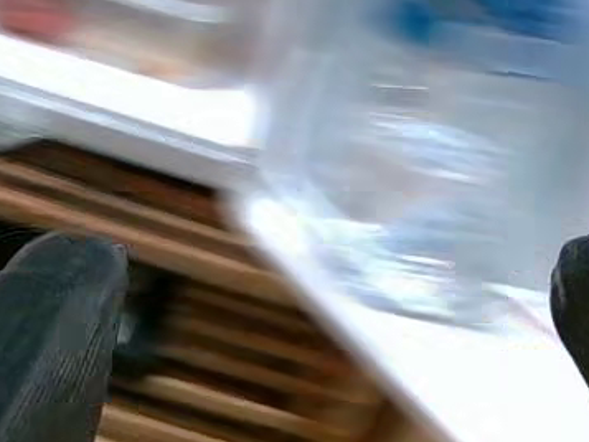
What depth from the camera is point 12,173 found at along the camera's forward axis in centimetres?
41.5

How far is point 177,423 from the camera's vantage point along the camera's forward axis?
0.544m

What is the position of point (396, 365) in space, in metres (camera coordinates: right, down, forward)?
(0.033, 0.046, 0.214)

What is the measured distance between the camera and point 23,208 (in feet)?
1.298

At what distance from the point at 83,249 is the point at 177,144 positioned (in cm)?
36.2

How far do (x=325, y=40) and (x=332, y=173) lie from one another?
2.07 inches

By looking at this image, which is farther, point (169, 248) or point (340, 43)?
point (169, 248)

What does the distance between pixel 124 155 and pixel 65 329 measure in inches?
15.25

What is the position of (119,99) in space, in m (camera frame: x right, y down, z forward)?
(-0.119, -0.083, 0.454)

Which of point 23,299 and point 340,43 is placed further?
point 340,43

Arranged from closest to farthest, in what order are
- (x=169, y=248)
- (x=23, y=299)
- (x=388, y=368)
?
1. (x=23, y=299)
2. (x=388, y=368)
3. (x=169, y=248)

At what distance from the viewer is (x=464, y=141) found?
8.66 inches

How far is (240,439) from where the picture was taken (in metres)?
0.545

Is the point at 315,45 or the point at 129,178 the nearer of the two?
the point at 315,45

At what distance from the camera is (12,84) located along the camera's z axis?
441 millimetres

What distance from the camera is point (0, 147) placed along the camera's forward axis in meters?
0.429

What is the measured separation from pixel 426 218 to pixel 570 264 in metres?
0.143

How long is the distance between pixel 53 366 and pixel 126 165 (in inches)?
15.89

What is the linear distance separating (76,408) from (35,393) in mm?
14

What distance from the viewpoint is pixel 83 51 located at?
1.579 feet

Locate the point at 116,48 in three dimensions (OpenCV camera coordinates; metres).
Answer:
(-0.129, -0.125, 0.479)

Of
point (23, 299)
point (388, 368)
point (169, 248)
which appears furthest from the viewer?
point (169, 248)

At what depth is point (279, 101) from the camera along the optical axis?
10.87 inches
